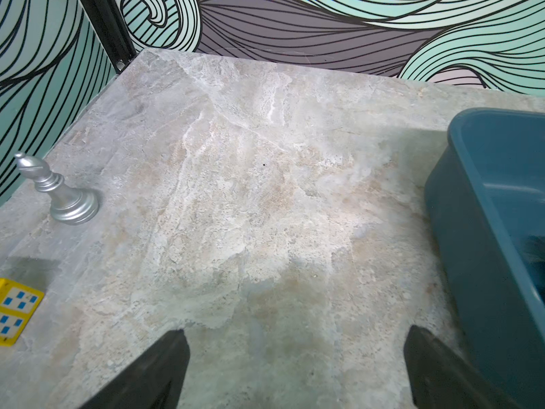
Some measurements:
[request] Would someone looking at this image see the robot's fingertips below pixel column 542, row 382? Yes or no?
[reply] No.
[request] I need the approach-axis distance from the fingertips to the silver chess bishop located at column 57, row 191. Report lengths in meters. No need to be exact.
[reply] Approximately 0.09 meters.
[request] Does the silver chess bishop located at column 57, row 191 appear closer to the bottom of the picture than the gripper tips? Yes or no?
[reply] No.
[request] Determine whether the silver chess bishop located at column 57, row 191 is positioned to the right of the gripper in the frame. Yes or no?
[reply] No.
